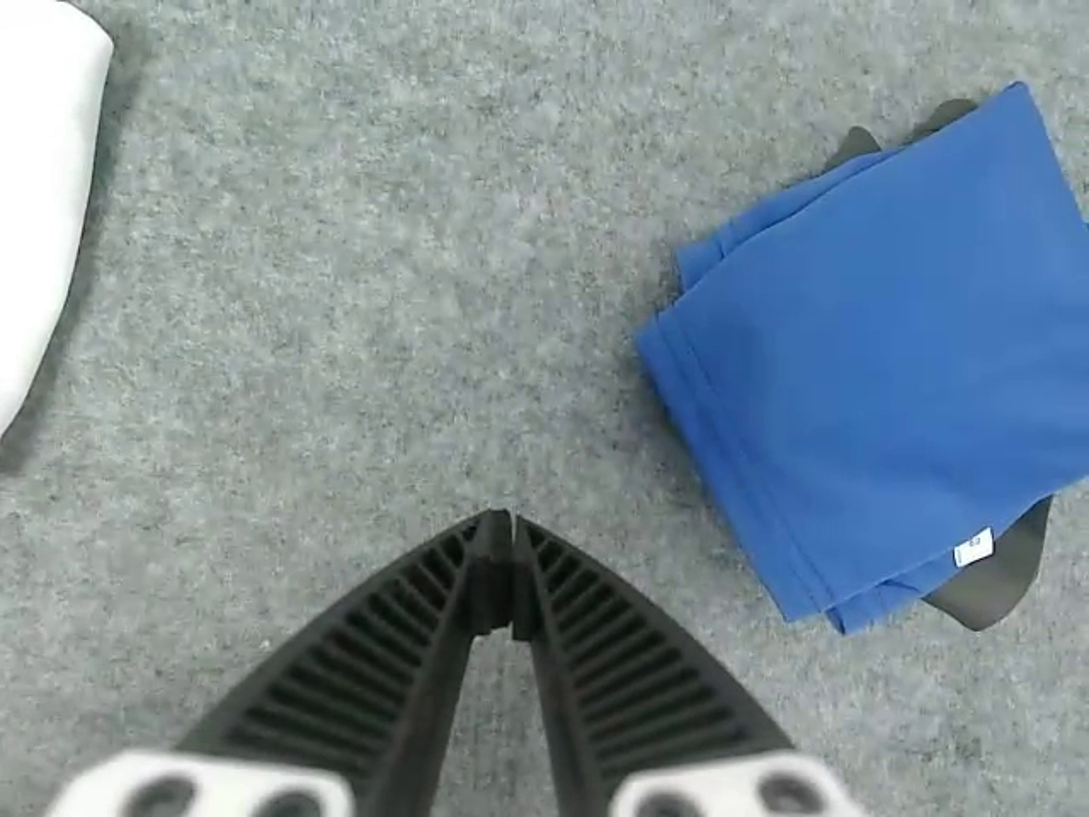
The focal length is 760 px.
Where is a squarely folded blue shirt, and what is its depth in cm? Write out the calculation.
Location: (885, 358)
Opposite edges: (810, 179), (995, 535)
Apparent size = sqrt((995 - 810)**2 + (535 - 179)**2) = 401 px
Actual size ~ 14.4 cm
Depth = focal length * actual size / apparent size = 760 * 14.4 / 401 = 27.3 cm
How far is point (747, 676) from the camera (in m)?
0.290
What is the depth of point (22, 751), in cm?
23.4
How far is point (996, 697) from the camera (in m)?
0.313
